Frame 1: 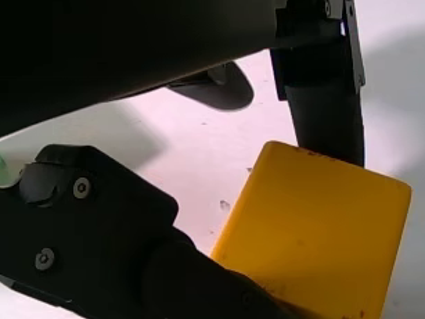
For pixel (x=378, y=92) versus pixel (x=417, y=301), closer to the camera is pixel (x=417, y=301).
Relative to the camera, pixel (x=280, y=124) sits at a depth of 29.7cm.
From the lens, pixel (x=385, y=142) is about 30.0cm away.
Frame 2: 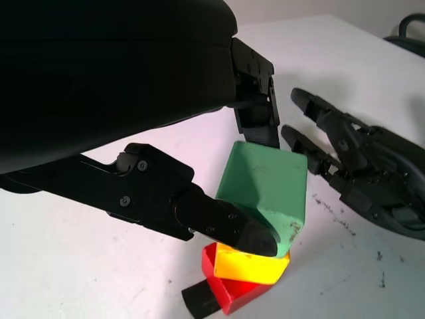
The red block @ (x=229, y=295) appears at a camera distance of 19.1cm.
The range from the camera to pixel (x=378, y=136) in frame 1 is 30.2cm.
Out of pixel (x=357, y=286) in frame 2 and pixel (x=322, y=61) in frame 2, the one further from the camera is pixel (x=322, y=61) in frame 2.
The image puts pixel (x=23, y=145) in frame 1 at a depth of 26.9cm.
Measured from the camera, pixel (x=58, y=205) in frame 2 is 28.8cm away.
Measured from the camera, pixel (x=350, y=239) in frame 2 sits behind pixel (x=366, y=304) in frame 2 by 4.2cm.
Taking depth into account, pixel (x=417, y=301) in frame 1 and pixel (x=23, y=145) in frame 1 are 20.3cm apart.
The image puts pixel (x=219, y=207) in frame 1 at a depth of 26.4cm.
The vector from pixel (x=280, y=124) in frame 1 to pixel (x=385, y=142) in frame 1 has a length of 6.0cm.
